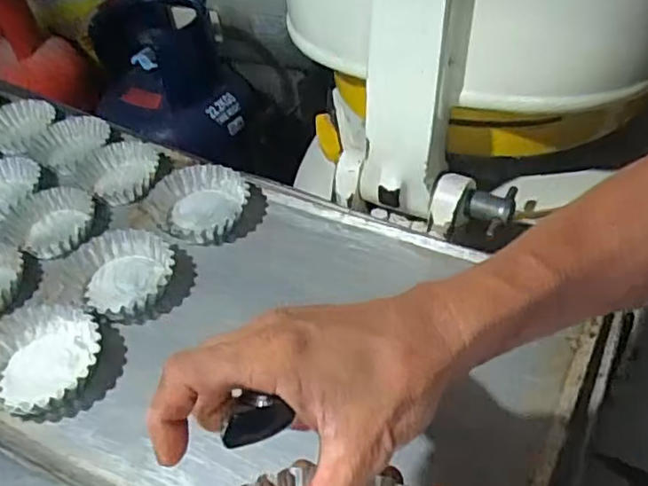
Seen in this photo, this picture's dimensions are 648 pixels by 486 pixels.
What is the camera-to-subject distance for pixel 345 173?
71.0cm

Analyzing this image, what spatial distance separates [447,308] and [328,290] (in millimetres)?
292

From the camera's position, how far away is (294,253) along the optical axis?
61.3 cm

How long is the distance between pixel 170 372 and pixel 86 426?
10.54 inches

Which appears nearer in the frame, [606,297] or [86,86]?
[606,297]

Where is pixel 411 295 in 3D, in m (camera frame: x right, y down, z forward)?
(0.042, 0.026, 0.310)

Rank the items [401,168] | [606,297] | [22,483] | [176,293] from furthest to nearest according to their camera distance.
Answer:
[401,168] → [176,293] → [22,483] → [606,297]

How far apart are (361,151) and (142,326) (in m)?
0.309

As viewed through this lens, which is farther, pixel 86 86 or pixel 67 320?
pixel 86 86

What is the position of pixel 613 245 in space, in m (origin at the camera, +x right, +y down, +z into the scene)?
(0.145, 0.001, 0.320)

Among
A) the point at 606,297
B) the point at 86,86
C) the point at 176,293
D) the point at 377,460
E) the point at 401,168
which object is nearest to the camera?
the point at 377,460

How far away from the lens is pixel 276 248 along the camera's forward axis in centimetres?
62.1

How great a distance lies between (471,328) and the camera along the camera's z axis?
0.294 m

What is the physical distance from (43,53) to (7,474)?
3.411 feet

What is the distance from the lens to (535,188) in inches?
28.47

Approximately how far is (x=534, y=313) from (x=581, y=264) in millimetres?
35

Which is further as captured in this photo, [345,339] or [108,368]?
[108,368]

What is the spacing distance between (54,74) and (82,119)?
0.562 m

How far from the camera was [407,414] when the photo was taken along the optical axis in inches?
10.92

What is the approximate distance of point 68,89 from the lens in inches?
53.87

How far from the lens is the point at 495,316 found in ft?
0.979

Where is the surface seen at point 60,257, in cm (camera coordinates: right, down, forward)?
(-29.1, 1.6, 70.9)

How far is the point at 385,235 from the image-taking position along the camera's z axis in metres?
0.616
